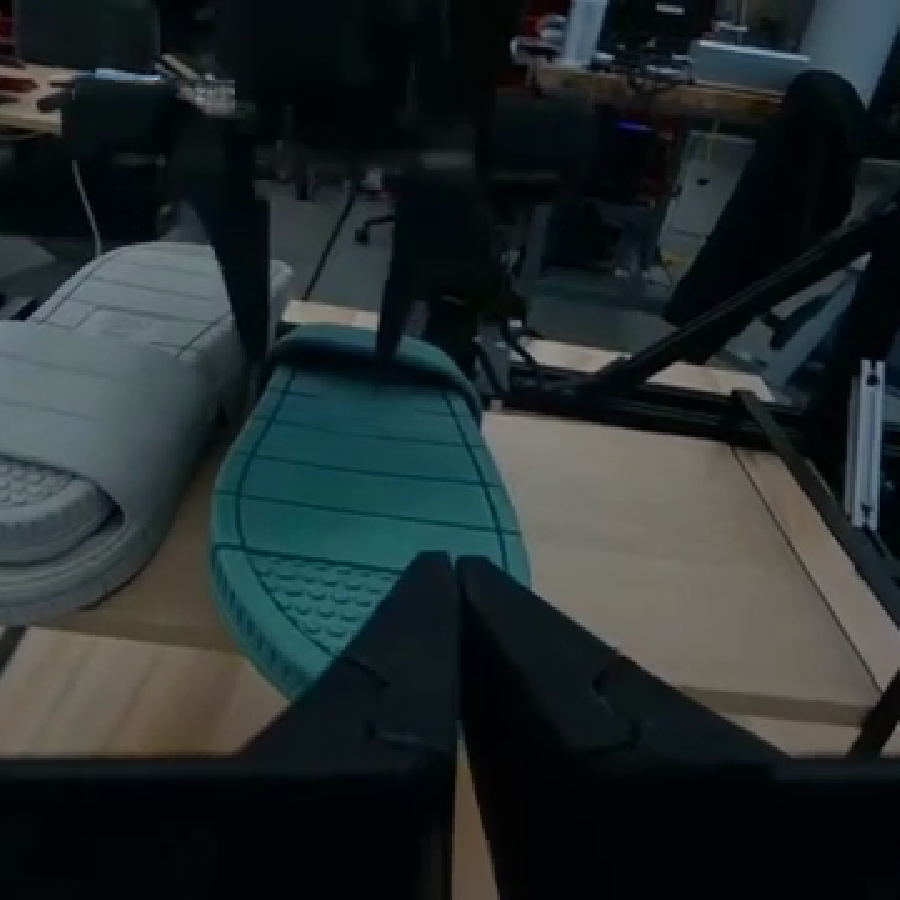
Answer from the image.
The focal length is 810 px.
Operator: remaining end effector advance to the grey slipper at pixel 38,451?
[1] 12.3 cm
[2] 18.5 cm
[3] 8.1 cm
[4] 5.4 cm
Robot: [2] 18.5 cm
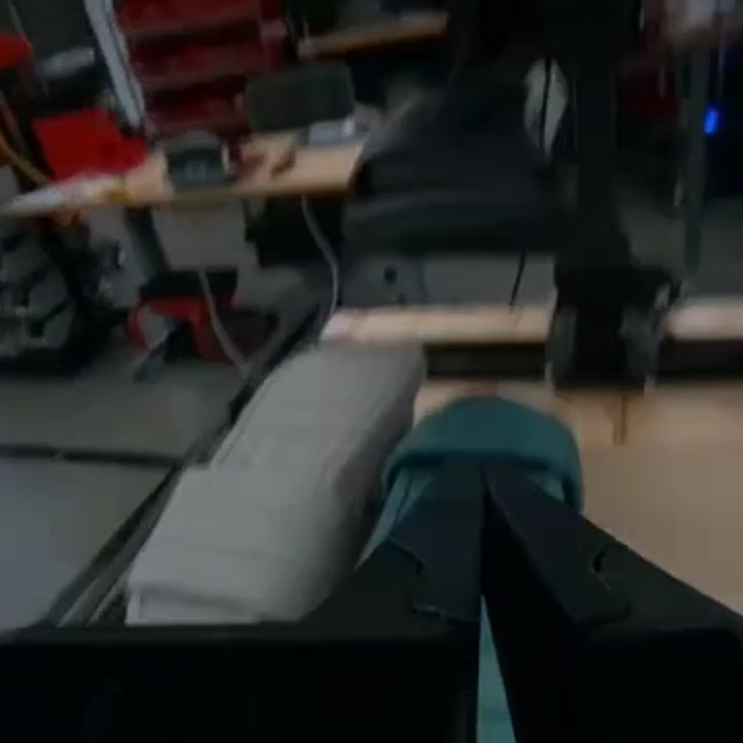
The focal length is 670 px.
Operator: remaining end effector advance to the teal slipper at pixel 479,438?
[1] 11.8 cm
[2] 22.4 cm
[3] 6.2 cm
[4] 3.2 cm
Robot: [2] 22.4 cm
